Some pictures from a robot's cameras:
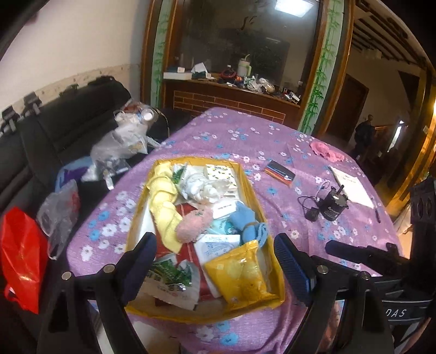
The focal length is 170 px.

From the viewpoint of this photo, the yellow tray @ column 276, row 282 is 18 cm away.
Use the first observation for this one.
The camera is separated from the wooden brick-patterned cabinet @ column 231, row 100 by 123 cm.
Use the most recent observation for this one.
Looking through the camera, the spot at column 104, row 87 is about 89 cm away.
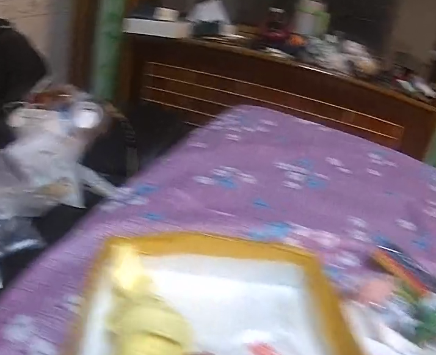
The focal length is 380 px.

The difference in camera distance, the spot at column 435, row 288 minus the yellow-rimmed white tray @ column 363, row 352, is 13 cm.
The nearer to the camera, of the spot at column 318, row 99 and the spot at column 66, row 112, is the spot at column 66, row 112.
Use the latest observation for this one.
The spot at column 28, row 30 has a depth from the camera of 145 cm.
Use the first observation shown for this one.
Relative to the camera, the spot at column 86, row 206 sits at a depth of 61 cm.
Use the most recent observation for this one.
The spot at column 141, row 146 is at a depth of 124 cm.
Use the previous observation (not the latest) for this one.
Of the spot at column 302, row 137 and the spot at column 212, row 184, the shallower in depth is the spot at column 212, row 184.
